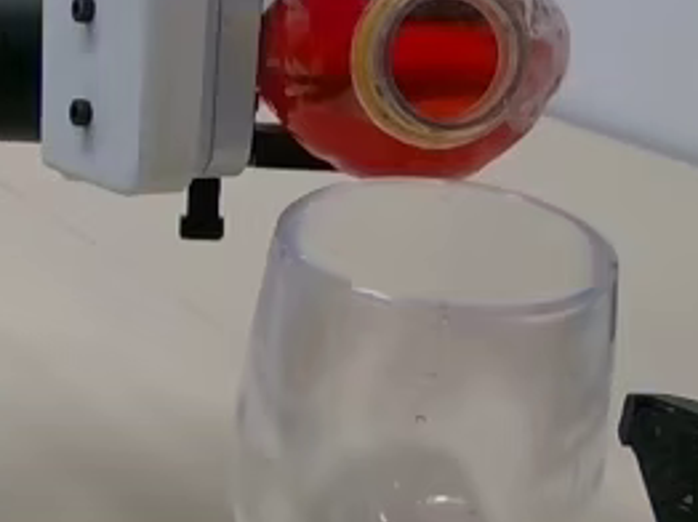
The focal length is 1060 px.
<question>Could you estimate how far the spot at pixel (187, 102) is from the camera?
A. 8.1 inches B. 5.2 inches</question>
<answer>A</answer>
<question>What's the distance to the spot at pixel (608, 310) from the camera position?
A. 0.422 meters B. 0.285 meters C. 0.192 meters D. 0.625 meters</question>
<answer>C</answer>
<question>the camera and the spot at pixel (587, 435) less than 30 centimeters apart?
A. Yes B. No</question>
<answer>A</answer>
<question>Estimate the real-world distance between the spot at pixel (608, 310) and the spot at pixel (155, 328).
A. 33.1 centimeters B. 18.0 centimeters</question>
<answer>A</answer>
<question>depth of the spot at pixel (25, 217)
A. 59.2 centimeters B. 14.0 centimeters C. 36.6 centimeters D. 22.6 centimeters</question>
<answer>A</answer>
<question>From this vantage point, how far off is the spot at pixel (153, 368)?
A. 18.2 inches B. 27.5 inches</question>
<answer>A</answer>
